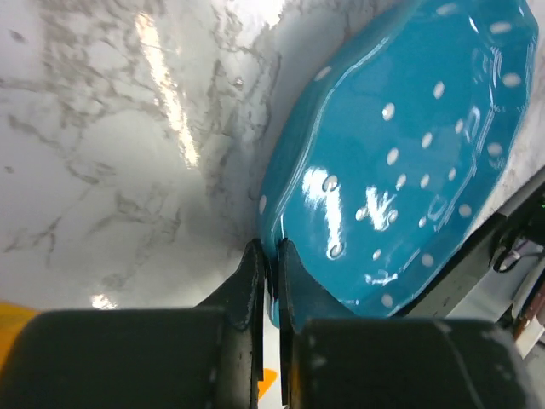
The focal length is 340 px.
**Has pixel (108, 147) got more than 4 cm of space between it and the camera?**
Yep

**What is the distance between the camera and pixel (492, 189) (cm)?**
It's 23.2 cm away.

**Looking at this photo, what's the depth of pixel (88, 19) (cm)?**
I'd say 7.9 cm.

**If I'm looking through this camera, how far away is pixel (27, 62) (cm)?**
The camera is 7.6 cm from pixel (27, 62).

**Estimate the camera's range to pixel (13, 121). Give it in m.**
About 0.079 m.

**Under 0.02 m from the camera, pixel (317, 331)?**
Nope

